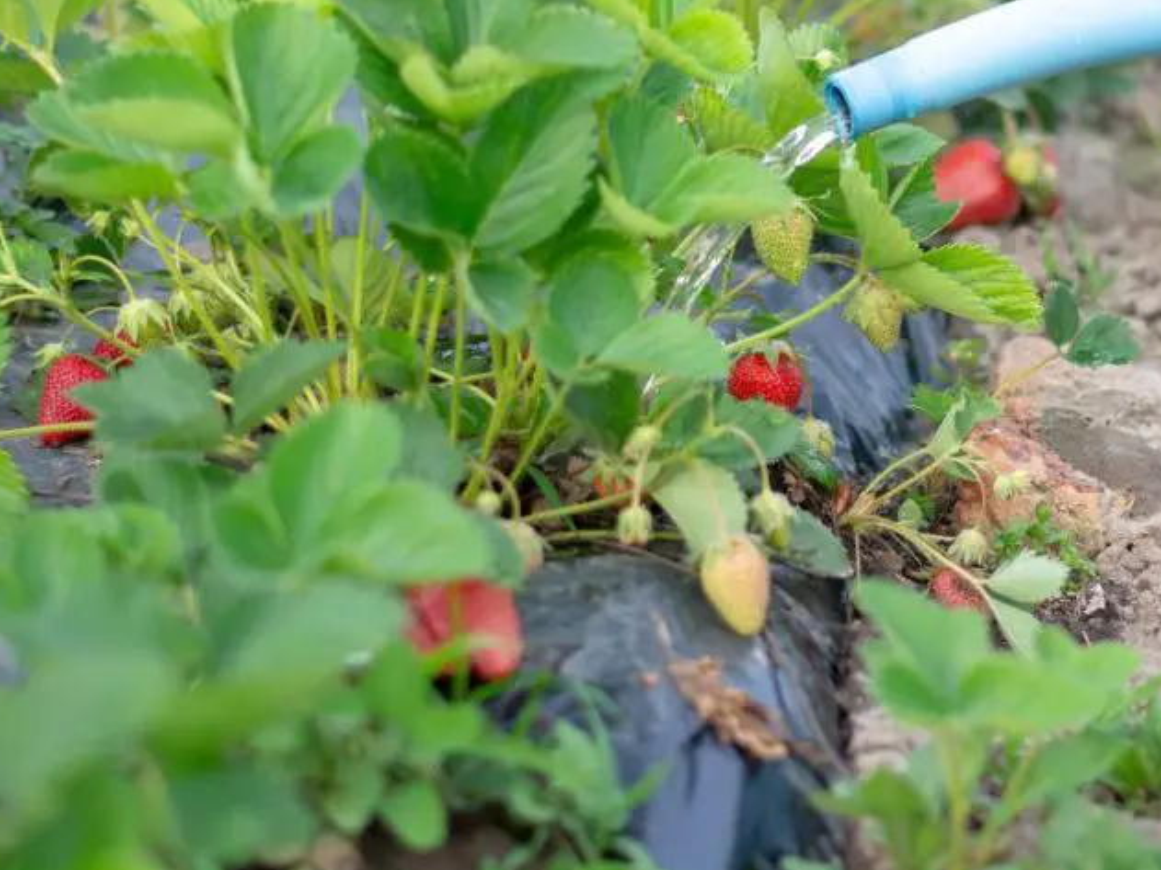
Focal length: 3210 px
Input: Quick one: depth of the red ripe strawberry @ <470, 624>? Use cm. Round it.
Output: 91 cm
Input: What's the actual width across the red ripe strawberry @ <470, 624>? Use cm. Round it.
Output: 3 cm
